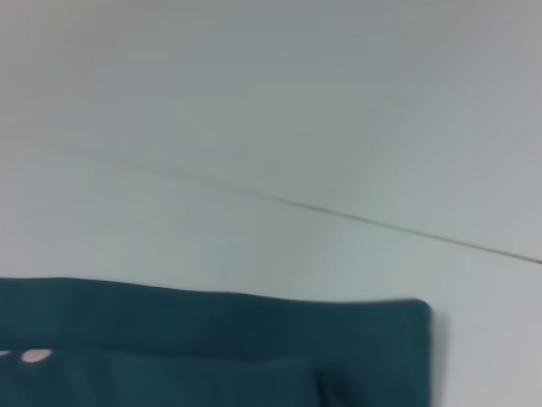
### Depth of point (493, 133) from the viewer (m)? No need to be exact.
About 0.46 metres

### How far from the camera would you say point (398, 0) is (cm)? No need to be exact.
About 59 centimetres

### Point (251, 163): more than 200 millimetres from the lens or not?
Yes

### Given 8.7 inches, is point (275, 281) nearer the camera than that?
No

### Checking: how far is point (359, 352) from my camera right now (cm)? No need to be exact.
About 35 centimetres

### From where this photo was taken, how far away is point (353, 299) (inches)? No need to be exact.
About 15 inches

